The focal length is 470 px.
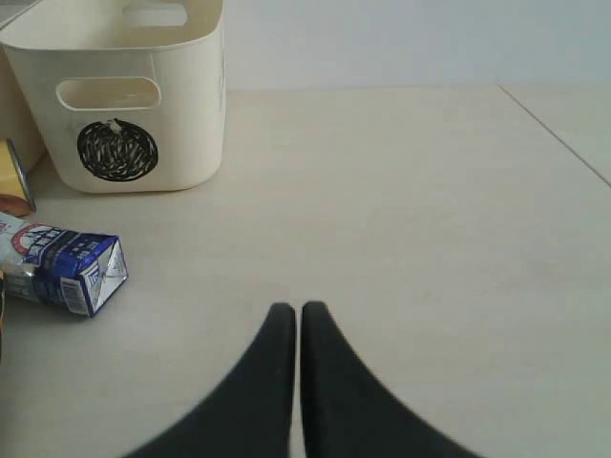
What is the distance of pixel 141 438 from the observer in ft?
0.880

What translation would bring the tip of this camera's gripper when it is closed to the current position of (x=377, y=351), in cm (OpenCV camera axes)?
(5.0, 6.3, 19.7)

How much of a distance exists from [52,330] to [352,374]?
1.021ft

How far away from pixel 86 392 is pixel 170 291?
0.296 ft

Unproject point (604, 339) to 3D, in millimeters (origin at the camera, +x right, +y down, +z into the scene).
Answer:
(207, 89, 327)

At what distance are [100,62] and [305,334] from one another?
0.343m

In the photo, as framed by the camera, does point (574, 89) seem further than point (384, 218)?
Yes

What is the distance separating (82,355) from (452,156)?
1.356 ft

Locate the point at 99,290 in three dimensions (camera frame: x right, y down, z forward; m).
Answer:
(-0.143, 0.057, 0.333)

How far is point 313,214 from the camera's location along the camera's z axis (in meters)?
0.440

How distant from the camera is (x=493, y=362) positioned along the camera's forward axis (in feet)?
1.021

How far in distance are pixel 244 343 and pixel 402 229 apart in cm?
18.0

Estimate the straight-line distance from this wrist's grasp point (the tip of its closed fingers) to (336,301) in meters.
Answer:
0.236

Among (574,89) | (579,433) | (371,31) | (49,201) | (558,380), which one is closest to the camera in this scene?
(579,433)

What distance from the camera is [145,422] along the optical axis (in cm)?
27.6

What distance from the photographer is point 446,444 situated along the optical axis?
63mm

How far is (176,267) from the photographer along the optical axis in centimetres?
38.0

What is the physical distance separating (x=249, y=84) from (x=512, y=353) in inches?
19.58

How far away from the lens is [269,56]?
0.650m

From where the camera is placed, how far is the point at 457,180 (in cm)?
48.9

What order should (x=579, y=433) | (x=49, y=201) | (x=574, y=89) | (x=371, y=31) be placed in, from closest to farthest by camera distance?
(x=579, y=433) → (x=49, y=201) → (x=371, y=31) → (x=574, y=89)

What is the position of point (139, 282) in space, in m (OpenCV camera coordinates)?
(-0.127, 0.057, 0.366)

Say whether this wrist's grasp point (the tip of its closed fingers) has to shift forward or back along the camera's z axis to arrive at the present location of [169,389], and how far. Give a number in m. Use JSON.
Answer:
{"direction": "forward", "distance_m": 0.172}

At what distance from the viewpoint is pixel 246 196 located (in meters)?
0.463

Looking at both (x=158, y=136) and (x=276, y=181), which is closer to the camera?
(x=158, y=136)

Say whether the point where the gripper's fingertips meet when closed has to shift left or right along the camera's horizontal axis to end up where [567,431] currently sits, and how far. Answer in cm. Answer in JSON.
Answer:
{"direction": "right", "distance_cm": 15.3}

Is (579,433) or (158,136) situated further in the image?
(158,136)
